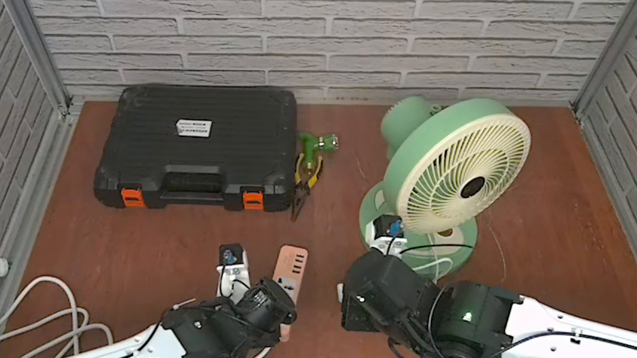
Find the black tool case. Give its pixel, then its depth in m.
(161, 146), 1.053 m
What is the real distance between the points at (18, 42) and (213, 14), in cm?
38.9
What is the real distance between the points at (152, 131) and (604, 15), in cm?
93.0
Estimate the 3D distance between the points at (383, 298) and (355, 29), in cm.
69.0
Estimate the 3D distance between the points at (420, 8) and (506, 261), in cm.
50.7
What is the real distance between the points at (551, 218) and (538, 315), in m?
0.593
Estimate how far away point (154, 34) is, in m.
1.132
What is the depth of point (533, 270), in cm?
97.4
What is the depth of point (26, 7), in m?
1.055
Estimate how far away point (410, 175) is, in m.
0.763
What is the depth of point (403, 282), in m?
0.566
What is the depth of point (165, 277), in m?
0.970
